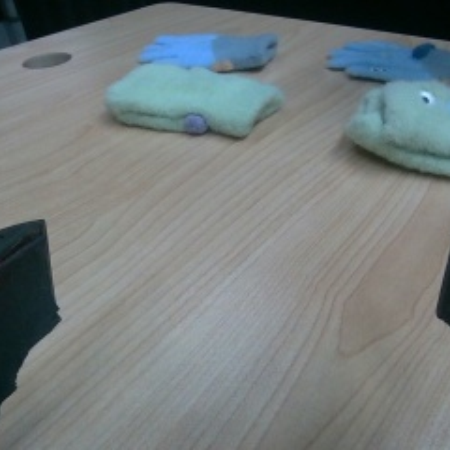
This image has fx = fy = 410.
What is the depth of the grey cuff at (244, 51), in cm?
36.2
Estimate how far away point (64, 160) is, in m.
0.254
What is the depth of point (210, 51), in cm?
36.4
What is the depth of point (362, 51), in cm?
34.8
